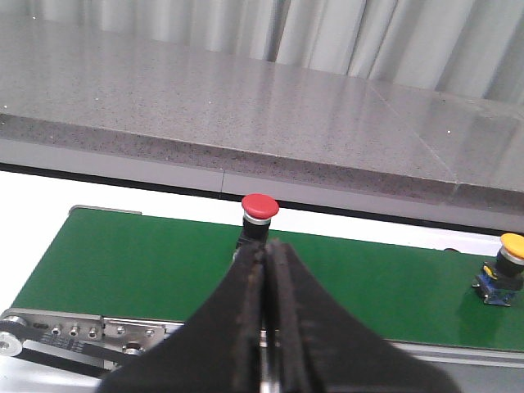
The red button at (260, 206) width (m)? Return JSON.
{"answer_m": 0.035}
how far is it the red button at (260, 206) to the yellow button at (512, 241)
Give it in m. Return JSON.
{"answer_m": 0.274}
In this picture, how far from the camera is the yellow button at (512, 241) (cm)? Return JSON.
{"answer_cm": 43.0}
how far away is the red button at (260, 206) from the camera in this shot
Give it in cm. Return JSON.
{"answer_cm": 37.7}
